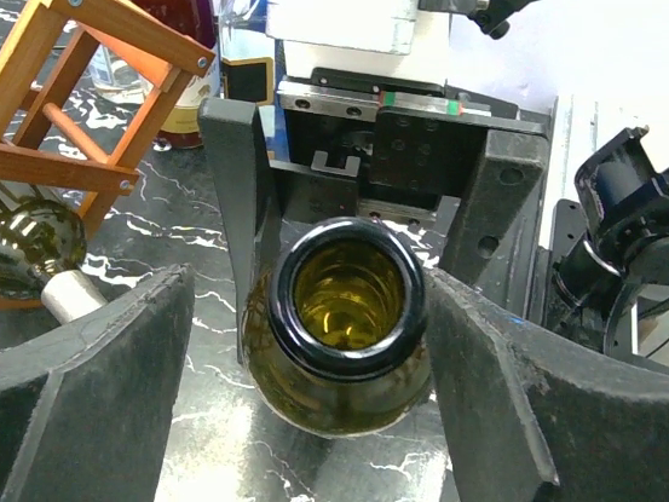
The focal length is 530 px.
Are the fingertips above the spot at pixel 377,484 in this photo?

Yes

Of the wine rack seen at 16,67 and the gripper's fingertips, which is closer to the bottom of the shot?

The gripper's fingertips

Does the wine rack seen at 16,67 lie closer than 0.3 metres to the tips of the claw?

Yes

